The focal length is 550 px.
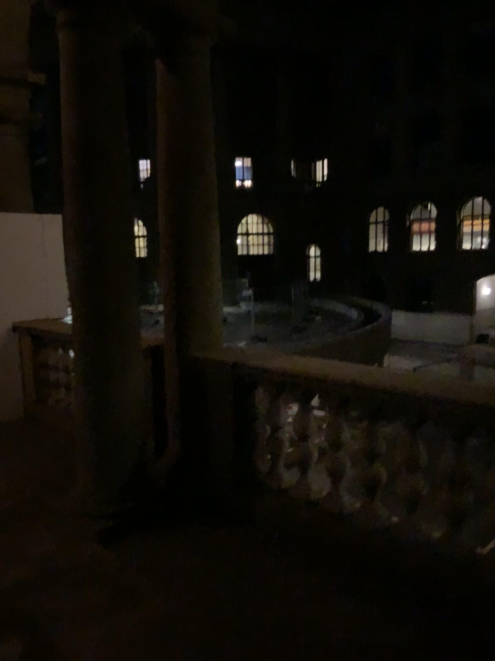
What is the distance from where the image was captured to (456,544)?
8.36ft

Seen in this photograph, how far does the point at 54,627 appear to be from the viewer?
2.43 m

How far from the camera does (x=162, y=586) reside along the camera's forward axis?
2693 millimetres

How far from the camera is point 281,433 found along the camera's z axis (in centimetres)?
324

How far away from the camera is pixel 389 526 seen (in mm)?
2781

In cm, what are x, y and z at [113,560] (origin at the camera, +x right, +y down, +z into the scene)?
(-71, 126, 294)

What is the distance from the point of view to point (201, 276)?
366cm

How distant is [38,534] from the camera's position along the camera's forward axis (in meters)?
3.23

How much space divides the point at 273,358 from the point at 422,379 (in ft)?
3.16

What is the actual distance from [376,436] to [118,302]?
63.4 inches

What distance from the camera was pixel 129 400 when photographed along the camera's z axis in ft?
11.0

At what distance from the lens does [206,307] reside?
145 inches

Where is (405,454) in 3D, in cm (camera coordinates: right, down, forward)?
(77, 64, 270)

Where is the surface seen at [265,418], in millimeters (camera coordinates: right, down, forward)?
(117, 581, 3385)
